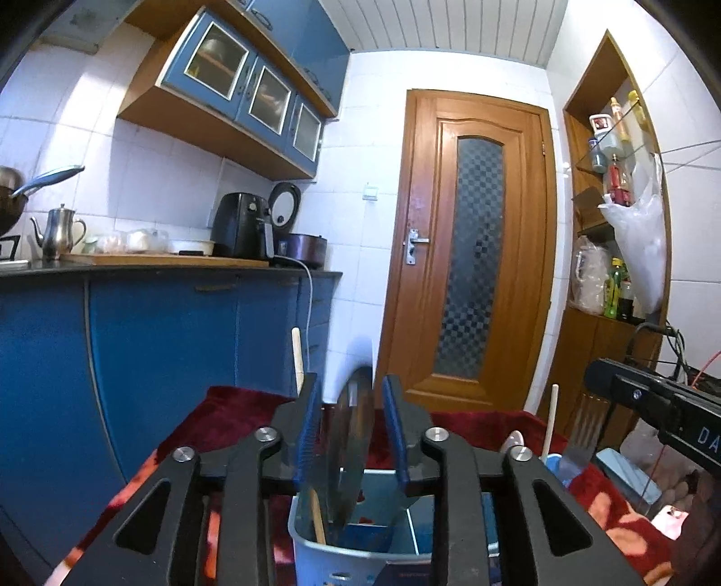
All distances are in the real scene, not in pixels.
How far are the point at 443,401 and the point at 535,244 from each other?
953mm

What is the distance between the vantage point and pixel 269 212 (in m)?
1.100

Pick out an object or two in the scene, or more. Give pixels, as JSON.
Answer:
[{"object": "light blue bin", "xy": [311, 539]}, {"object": "knife", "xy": [349, 444]}]

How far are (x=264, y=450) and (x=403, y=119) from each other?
1692mm

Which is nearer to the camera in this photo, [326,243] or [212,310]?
[212,310]

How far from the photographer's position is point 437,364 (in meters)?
1.388

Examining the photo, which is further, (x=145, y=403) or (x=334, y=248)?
(x=334, y=248)

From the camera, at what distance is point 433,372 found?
1397 millimetres

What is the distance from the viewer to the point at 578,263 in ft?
3.064

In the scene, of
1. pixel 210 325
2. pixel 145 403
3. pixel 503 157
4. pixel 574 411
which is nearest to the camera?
pixel 145 403

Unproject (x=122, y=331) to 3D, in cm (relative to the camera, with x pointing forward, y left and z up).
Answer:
(41.6, 47.0, -4.6)

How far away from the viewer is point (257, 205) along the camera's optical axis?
40.69 inches

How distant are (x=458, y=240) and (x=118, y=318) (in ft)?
4.517

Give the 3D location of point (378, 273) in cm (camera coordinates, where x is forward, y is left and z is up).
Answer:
(144.7, -12.5, 18.2)

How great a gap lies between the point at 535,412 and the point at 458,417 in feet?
3.708

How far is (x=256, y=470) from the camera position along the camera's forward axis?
62mm

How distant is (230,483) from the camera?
0.179 ft

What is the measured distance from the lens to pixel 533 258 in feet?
3.897
